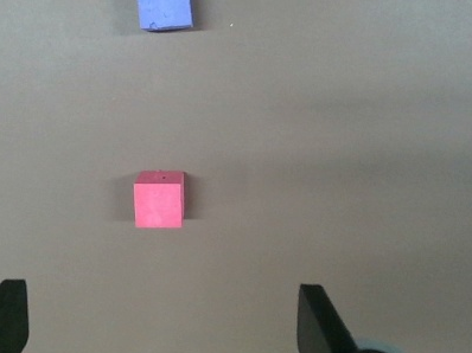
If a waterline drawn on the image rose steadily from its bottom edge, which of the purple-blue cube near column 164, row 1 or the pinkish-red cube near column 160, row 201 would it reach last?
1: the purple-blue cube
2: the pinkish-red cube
1

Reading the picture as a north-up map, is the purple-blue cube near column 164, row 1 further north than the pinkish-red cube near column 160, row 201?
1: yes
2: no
1

